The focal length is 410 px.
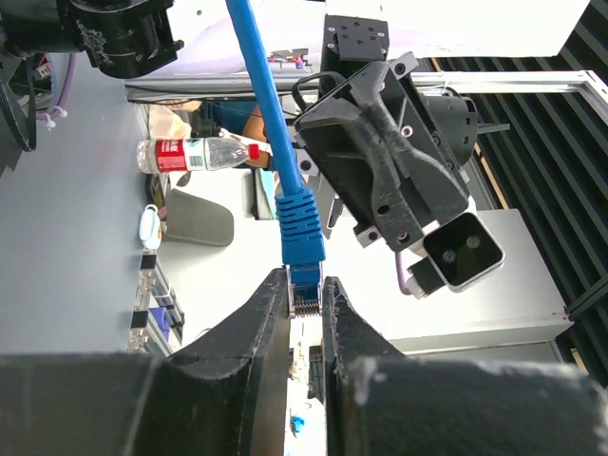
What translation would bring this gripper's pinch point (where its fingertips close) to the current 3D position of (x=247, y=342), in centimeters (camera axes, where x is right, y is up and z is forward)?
(-1.3, -0.4, -6.6)

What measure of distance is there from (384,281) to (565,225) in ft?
4.441

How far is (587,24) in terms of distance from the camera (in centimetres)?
262.5

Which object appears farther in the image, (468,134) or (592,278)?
(592,278)

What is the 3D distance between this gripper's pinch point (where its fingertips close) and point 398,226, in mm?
109

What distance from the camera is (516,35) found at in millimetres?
838

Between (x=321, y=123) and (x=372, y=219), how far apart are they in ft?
0.252

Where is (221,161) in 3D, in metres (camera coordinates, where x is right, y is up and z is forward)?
(-0.158, 0.128, 0.810)

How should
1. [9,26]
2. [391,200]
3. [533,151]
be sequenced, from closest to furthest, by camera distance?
1. [391,200]
2. [9,26]
3. [533,151]

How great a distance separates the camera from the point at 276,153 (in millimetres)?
116

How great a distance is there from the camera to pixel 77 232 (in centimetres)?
53.0

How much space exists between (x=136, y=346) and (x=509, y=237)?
9.331 ft

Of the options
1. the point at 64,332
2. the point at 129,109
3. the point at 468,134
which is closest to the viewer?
the point at 468,134

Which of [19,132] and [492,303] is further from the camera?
[492,303]

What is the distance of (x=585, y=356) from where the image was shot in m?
2.527

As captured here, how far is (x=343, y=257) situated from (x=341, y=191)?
8.001ft

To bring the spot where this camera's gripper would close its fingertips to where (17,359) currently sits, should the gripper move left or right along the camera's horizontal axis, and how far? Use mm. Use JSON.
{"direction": "left", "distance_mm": 25}

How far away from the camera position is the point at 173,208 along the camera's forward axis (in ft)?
8.746

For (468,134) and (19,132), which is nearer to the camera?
(468,134)

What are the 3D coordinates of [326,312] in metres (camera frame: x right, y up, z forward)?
(0.006, -0.021, 0.103)

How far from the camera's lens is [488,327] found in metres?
2.545

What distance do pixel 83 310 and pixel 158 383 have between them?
57.6 centimetres

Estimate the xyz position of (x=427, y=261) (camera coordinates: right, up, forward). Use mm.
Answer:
(85, -23, 277)

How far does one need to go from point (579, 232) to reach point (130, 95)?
110.85 inches

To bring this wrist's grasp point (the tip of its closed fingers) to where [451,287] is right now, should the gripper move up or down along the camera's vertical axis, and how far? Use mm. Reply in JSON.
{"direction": "down", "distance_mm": 21}

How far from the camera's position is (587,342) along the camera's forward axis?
254.8 centimetres

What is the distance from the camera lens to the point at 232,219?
2722mm
